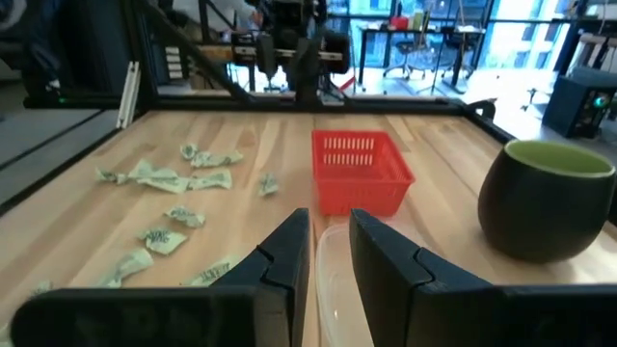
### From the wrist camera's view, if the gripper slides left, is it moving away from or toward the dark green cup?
away from

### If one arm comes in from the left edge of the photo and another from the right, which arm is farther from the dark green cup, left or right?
left

